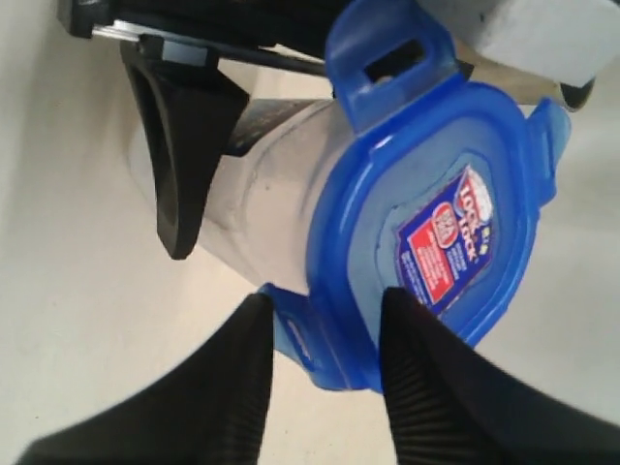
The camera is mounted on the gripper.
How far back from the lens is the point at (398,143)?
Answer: Somewhere near 11.4 cm.
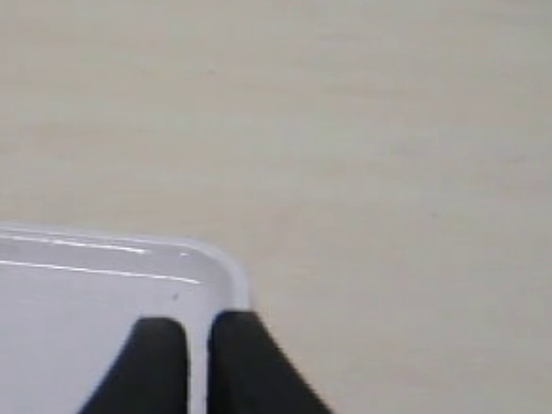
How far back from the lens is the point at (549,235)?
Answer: Somewhere near 48.0 cm.
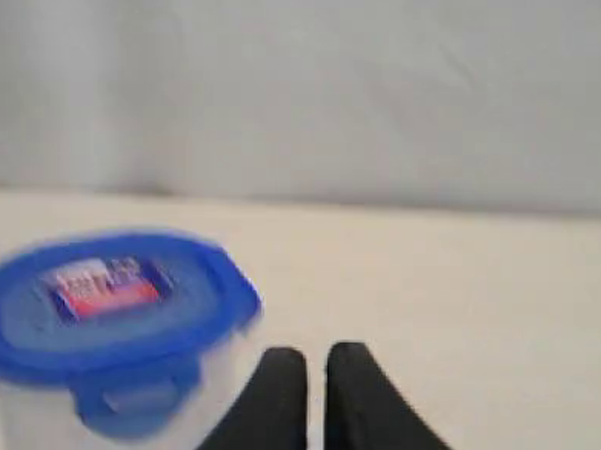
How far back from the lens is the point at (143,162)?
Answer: Somewhere near 75.7 cm.
